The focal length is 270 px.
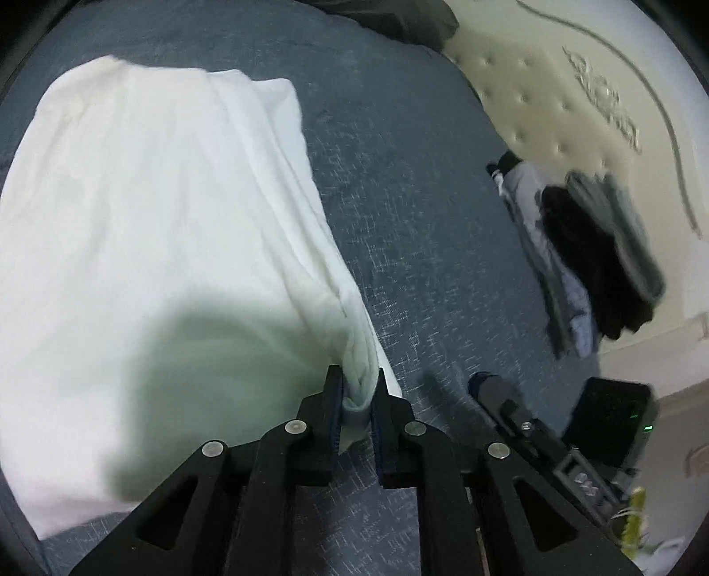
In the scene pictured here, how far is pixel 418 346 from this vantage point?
0.694ft

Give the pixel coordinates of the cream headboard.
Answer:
[554, 97]

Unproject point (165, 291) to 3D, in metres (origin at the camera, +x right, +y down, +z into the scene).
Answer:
(-0.096, -0.003, 0.114)

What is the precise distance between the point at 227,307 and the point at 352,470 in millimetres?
126

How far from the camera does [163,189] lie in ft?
0.393

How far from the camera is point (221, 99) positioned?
155 millimetres

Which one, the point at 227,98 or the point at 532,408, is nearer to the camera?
the point at 227,98

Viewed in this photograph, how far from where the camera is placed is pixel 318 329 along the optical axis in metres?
0.163

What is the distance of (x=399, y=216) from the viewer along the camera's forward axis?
0.820ft

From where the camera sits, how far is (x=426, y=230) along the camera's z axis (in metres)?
0.268

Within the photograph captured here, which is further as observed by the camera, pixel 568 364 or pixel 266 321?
pixel 568 364

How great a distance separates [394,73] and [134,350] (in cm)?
61.6

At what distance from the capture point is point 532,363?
31.7 centimetres

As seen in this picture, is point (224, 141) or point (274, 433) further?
point (224, 141)

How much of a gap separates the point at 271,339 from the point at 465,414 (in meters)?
0.184

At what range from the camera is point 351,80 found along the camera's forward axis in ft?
1.024

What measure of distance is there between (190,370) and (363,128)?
29.7 cm

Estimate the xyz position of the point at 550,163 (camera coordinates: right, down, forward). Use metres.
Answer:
(0.558, -0.386, 0.566)

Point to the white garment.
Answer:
(155, 248)
